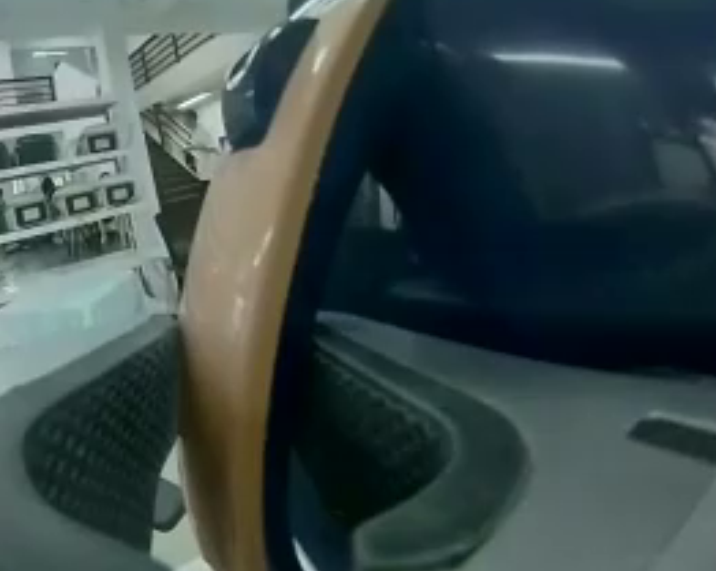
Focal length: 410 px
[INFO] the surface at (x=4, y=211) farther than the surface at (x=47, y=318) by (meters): 0.33
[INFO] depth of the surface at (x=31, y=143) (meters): 2.10
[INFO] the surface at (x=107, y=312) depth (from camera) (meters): 1.91
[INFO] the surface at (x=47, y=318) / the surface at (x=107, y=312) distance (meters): 0.30
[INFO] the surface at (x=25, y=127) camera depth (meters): 2.21
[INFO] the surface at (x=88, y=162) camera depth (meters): 2.45
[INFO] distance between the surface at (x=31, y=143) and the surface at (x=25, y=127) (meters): 0.30
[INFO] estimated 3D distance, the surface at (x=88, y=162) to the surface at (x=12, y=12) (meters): 1.45
